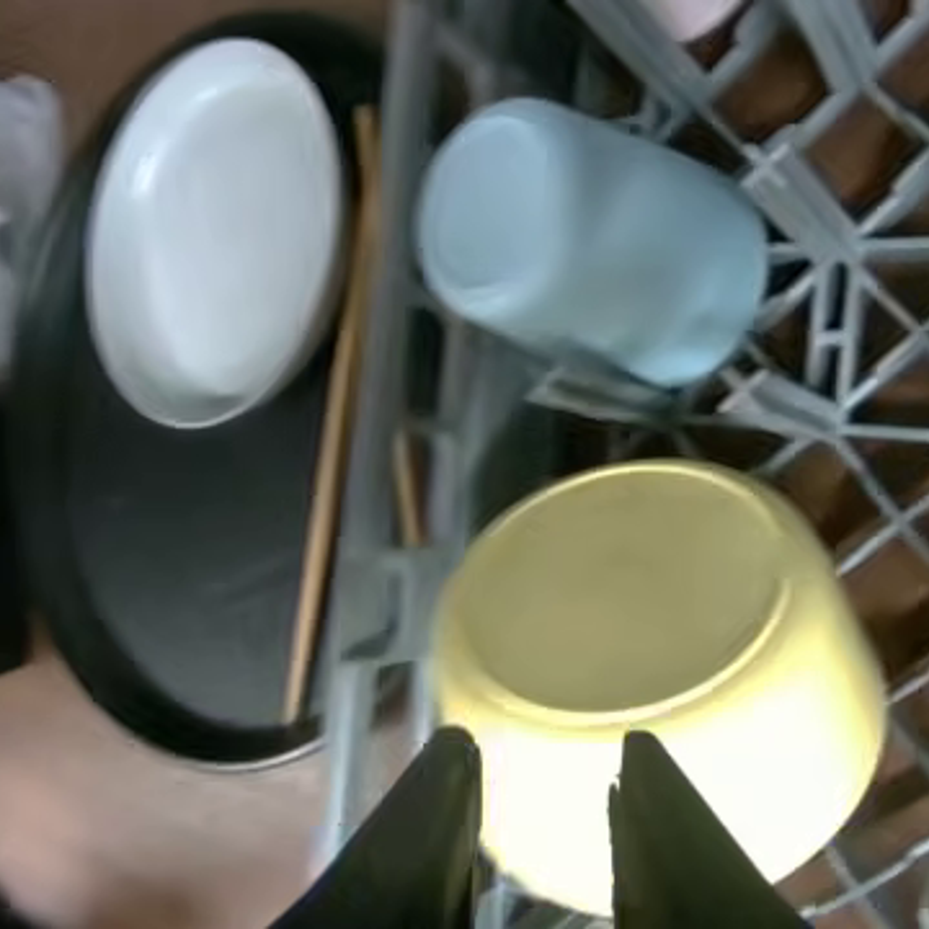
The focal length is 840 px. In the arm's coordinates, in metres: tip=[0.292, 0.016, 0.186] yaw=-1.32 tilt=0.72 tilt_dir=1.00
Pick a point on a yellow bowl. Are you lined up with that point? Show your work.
Yellow bowl: pixel (651, 656)
Where the gripper would land if it went straight down: (775, 654)
Error right in the picture: about -0.026 m
Error up in the picture: about -0.002 m
Picture right, in the arm's axes = (cos(yaw), sin(yaw)) = (cos(-1.32), sin(-1.32)) = (0.248, -0.969)
Picture up, in the arm's axes = (-sin(yaw), cos(yaw)) = (0.969, 0.248)
Move = error right * picture right + error up * picture up = -0.026 * (0.248, -0.969) + (-0.002) * (0.969, 0.248) = (-0.008, 0.025) m
Target = tip + move = (0.292, 0.016) + (-0.008, 0.025) = (0.284, 0.041) m
Length of the move = sqrt((-0.008)^2 + 0.025^2) = 0.026 m
Lined up (within 0.02 m)? 0.026 >= 0.02, so no
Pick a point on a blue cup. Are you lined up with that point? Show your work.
Blue cup: pixel (587, 238)
Where the gripper would land if it went straight down: (775, 654)
Error right in the picture: about -0.044 m
Error up in the picture: about 0.098 m
Picture right, in the arm's axes = (cos(yaw), sin(yaw)) = (cos(-1.32), sin(-1.32)) = (0.248, -0.969)
Picture up, in the arm's axes = (-sin(yaw), cos(yaw)) = (0.969, 0.248)
Move = error right * picture right + error up * picture up = -0.044 * (0.248, -0.969) + 0.098 * (0.969, 0.248) = (0.084, 0.067) m
Target = tip + move = (0.292, 0.016) + (0.084, 0.067) = (0.376, 0.083) m
Length of the move = sqrt(0.084^2 + 0.067^2) = 0.107 m
Lined up (within 0.02 m)? 0.107 >= 0.02, so no
